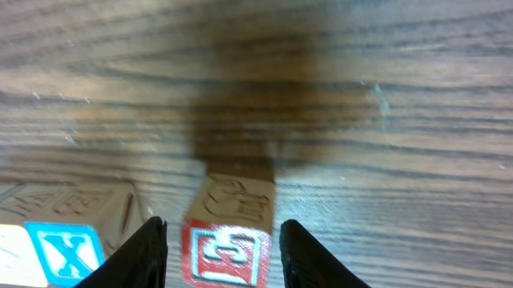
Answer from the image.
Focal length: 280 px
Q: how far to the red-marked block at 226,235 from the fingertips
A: Estimated at 0.6 cm.
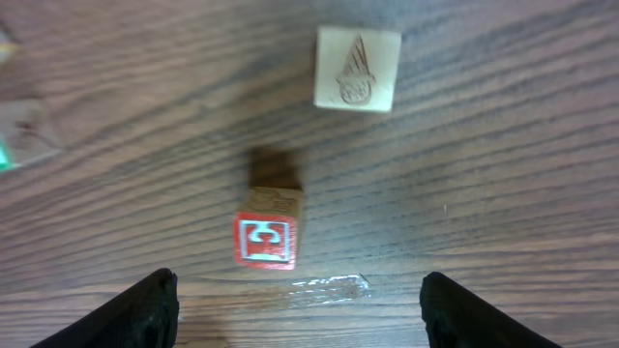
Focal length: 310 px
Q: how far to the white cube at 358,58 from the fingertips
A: Estimated at 8.3 cm.
